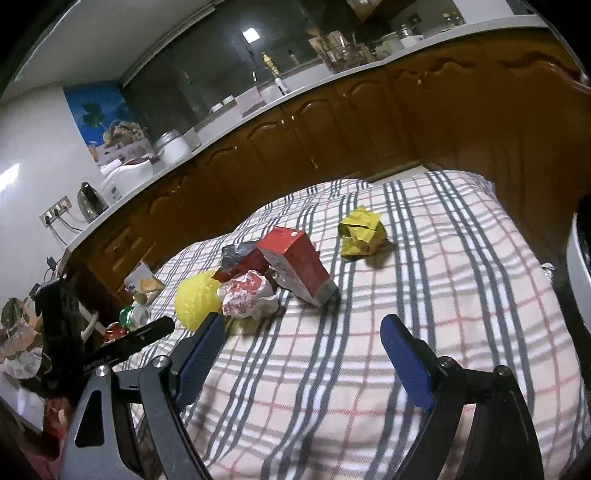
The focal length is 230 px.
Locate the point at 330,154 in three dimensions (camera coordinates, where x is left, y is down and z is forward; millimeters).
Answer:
(-192, -634, 1357)

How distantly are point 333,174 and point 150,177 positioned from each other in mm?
1149

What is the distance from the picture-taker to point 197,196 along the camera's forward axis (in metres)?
1.328

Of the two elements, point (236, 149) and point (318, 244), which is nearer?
point (318, 244)

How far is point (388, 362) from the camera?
15.7 cm

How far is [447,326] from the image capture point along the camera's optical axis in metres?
0.150

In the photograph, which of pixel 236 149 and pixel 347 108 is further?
pixel 236 149

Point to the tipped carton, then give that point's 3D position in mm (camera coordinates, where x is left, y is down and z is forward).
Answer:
(299, 266), at (1, 11, 206)

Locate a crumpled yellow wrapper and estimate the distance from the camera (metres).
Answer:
(362, 233), 0.233 metres

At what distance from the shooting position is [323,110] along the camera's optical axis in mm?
1188

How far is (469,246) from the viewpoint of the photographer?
187 mm

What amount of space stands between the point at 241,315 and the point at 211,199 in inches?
55.51

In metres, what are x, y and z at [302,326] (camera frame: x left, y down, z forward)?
(-0.002, 0.075, 0.231)

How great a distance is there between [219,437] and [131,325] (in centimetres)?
37.4

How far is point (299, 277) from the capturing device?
210 mm

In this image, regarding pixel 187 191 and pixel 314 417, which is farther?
pixel 187 191

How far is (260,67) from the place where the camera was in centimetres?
136.6

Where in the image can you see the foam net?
[194, 298]

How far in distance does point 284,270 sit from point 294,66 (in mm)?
1947

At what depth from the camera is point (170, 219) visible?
1056 mm
